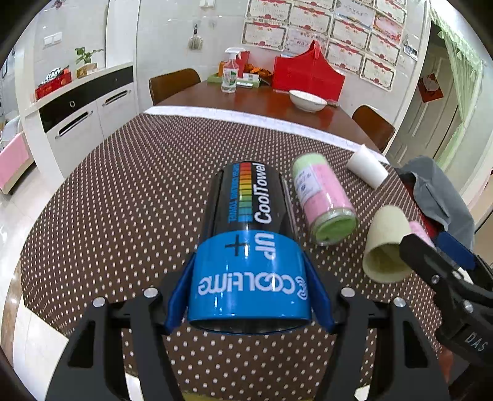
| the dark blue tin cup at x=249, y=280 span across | 5.4 cm |
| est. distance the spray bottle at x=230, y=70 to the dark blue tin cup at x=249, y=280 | 74.6 cm |
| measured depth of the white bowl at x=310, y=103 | 57.2 cm |
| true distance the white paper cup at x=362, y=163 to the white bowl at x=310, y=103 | 37.3 cm |
